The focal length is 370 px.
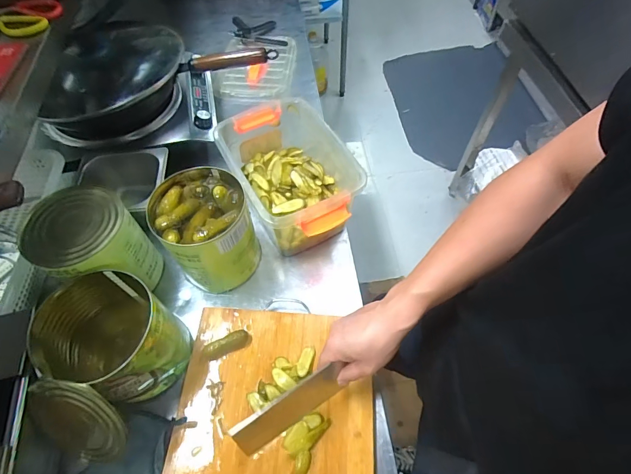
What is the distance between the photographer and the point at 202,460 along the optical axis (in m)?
0.53

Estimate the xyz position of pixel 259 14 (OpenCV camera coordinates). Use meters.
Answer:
(-0.173, -0.692, 1.140)

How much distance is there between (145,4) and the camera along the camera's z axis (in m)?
1.10

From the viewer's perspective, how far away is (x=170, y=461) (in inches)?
20.92

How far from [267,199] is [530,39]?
2.951 ft

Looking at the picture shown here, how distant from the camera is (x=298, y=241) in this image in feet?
2.24

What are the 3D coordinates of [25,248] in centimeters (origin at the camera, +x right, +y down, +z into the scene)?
(-41.8, 1.6, 52.7)

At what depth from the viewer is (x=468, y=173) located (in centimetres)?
143.0

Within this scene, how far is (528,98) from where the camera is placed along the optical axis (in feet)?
4.38

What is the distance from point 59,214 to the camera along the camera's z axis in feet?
1.80

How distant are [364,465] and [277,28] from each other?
3.690ft

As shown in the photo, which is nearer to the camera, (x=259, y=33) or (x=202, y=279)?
(x=202, y=279)

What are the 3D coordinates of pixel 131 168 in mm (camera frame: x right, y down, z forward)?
(-379, -140, 755)

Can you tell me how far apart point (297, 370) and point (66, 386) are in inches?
11.94

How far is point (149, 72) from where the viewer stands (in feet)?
2.33

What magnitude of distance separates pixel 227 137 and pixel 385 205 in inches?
42.43

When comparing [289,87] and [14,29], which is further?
[289,87]

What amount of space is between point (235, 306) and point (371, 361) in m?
0.30

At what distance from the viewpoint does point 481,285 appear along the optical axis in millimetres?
378

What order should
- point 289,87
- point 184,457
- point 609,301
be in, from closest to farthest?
point 609,301 < point 184,457 < point 289,87

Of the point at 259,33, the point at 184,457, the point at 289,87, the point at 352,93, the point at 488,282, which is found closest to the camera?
the point at 488,282

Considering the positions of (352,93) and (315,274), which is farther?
(352,93)

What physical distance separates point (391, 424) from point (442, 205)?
971 millimetres
